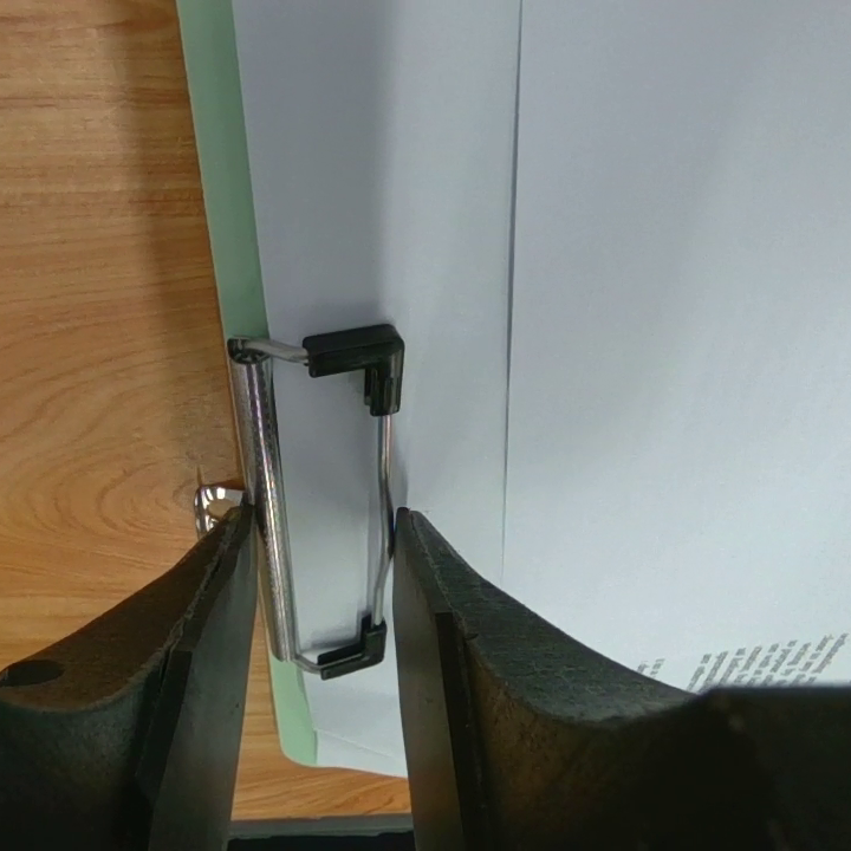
1. Tell me whether the folder near (216,177) is left or right of the end effector.
A) left B) right
A) left
2. What advance is still needed to bring the fingertips level with the folder near (216,177)?
1.8 centimeters
